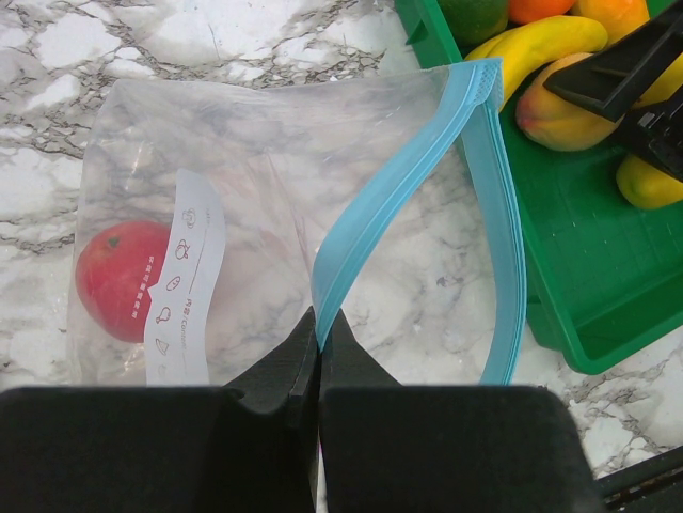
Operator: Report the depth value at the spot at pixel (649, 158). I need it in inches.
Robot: Roughly 13 inches.
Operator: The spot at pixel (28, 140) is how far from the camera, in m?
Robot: It's 0.30 meters away.
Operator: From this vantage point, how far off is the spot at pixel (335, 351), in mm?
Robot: It's about 100 millimeters away.
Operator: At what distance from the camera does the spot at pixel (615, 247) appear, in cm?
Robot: That's 40 centimeters.
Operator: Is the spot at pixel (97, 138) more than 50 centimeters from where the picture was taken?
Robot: No.
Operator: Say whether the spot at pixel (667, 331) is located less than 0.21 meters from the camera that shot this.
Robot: No.
